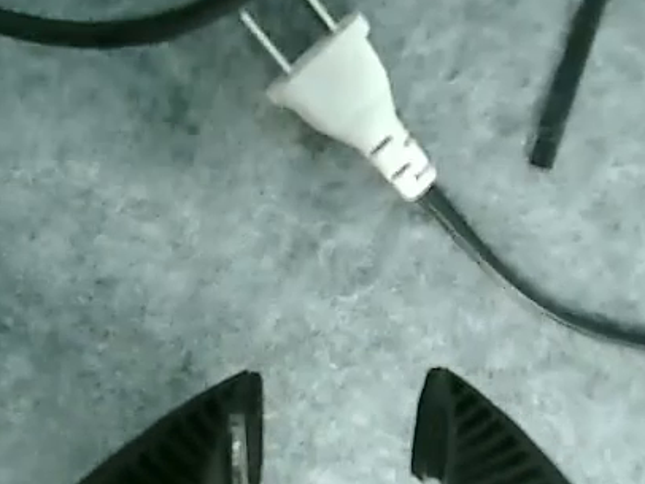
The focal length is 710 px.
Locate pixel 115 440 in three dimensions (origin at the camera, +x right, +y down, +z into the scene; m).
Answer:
(-0.051, 0.049, 0.176)

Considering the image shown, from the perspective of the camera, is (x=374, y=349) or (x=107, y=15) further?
(x=374, y=349)

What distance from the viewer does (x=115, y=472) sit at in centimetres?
9.8

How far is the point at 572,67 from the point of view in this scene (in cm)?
15.4

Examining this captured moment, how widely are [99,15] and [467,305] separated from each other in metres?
0.103

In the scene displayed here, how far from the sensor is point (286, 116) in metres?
0.156

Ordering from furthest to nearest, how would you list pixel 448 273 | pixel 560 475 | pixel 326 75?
pixel 448 273, pixel 326 75, pixel 560 475

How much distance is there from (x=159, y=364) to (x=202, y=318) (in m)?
0.016

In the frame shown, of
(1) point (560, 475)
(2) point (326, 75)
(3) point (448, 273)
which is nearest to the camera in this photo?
(1) point (560, 475)

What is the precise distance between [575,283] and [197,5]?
10.5 cm

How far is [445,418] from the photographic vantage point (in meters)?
0.113

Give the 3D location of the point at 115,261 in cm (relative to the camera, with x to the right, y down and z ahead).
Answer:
(-4.7, 0.4, 16.4)

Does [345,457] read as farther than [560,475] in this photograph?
Yes

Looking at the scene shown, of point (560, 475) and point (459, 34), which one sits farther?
point (459, 34)

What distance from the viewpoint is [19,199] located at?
159mm

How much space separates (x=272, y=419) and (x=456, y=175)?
2.91 inches

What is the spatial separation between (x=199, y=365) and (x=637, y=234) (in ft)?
0.351

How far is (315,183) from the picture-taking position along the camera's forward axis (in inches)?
6.31

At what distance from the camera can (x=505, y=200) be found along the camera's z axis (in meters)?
0.163

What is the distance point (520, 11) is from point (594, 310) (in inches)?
2.82

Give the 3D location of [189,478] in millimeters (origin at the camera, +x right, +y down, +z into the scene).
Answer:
(-19, 33, 100)

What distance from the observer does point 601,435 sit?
7.13 inches

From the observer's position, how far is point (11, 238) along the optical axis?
161mm
